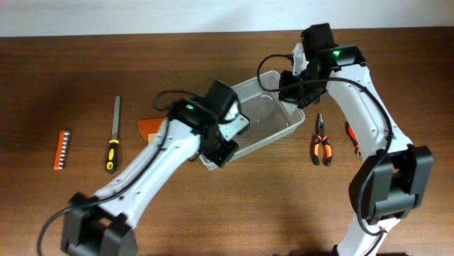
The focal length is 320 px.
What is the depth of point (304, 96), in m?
0.737
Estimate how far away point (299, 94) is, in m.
0.739
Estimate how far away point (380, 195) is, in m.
0.477
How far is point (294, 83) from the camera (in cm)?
73.7
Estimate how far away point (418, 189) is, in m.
0.483
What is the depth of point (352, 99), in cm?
53.6
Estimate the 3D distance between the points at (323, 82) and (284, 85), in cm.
14.3
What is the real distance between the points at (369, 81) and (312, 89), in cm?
15.8
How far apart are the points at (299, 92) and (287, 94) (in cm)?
2.6
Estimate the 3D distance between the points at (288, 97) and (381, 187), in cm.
32.5
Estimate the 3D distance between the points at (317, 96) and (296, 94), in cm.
6.2
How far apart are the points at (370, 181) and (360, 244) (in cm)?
18.5
